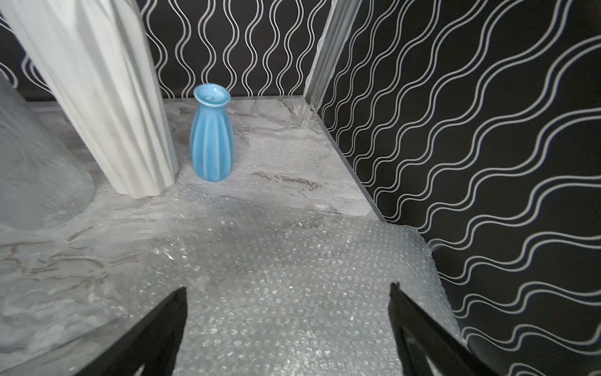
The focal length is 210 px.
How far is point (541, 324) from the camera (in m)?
0.244
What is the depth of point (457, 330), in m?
0.304
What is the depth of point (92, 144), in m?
0.209
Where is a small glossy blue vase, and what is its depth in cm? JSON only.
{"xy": [211, 143], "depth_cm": 25.9}
